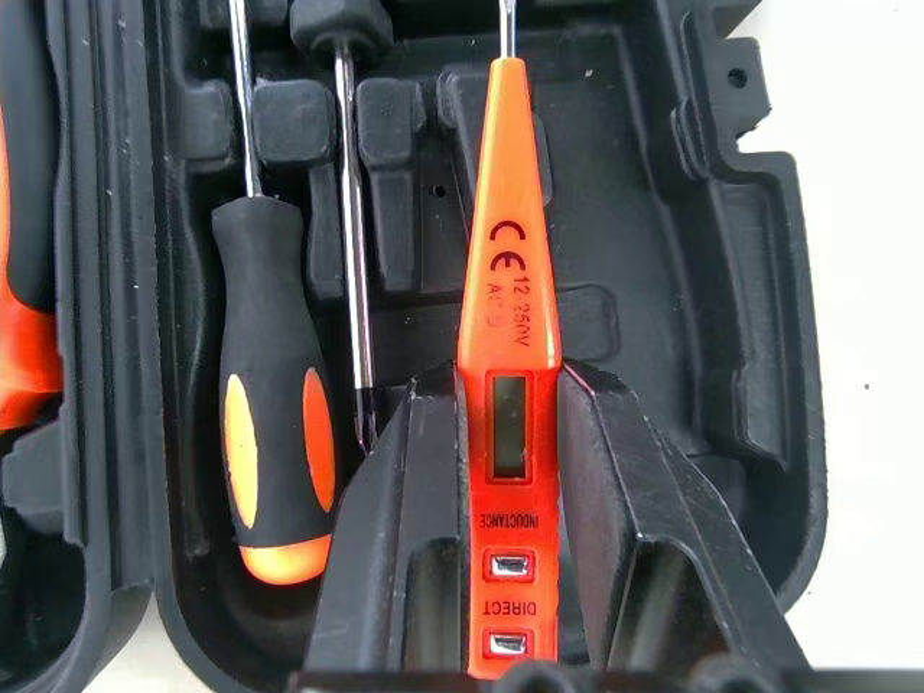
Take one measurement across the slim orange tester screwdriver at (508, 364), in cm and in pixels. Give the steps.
Actual size ≈ 1.7 cm
Endpoints: (456, 364), (562, 364)
Apparent size = 562 - 456 = 106 px
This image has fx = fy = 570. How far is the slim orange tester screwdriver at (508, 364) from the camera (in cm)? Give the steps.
Depth = focal length · actual size / apparent size = 570 · 1.7 / 106 = 9.1 cm
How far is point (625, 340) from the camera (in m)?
0.142
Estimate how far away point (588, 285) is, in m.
0.143
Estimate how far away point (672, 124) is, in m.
0.134
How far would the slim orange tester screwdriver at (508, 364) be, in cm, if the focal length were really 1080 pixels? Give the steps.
Depth = focal length · actual size / apparent size = 1080 · 1.7 / 106 = 17.3 cm
